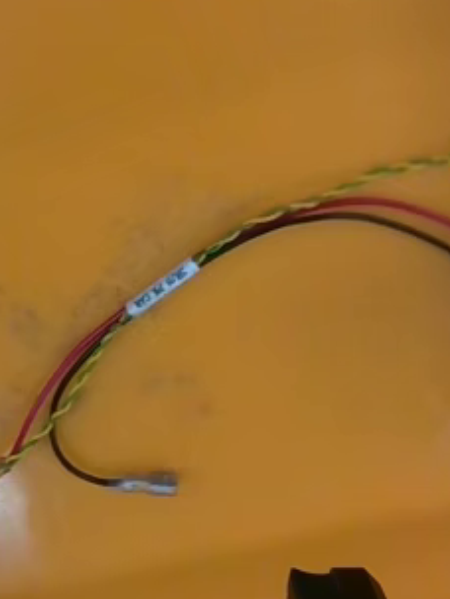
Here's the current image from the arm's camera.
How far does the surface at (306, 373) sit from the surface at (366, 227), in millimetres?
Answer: The actual distance between the surface at (366, 227) and the surface at (306, 373) is close to 48mm.
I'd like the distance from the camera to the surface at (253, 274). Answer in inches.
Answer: The surface at (253, 274) lies at roughly 8.7in from the camera.
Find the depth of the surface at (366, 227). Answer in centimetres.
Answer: The surface at (366, 227) sits 21.9cm from the camera.
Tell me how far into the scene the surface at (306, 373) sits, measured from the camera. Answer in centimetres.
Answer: From the lens, the surface at (306, 373) is about 23.7cm away.
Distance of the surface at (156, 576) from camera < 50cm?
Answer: yes
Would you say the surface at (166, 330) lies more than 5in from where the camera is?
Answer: yes
